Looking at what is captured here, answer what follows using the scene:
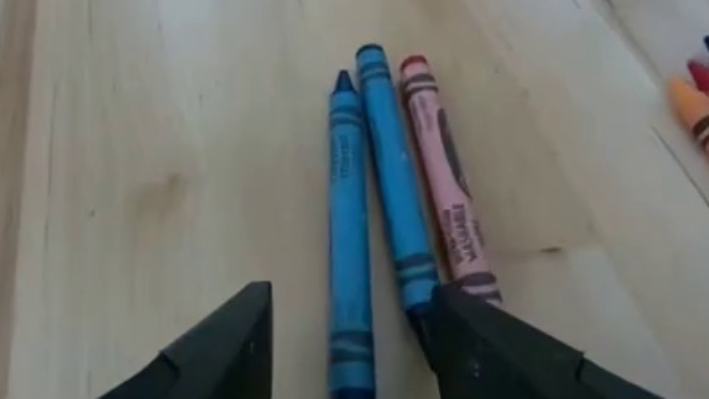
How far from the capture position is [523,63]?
17.8 cm

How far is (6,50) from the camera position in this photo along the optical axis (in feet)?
0.502

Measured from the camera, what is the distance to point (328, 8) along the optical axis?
0.599 ft

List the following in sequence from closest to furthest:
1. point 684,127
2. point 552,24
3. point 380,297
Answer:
1. point 380,297
2. point 684,127
3. point 552,24

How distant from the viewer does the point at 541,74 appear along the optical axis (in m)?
0.177

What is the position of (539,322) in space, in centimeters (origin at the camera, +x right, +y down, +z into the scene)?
(3.9, 2.6, 12.7)

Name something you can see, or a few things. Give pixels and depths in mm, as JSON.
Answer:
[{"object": "blue crayon", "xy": [344, 247], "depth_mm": 124}]

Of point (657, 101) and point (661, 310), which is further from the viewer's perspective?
point (657, 101)

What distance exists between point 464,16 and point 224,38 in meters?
0.076

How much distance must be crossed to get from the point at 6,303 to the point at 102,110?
0.056m

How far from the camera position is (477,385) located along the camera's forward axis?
86mm

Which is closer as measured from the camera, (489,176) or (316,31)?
(489,176)

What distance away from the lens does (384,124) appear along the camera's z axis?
0.145m

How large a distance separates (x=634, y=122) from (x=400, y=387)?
0.348 ft

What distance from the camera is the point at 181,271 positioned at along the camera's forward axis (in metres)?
0.121

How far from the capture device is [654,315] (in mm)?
132

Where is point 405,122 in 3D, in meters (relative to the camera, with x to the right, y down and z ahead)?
(0.013, -0.020, 0.155)

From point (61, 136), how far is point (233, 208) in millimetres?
48
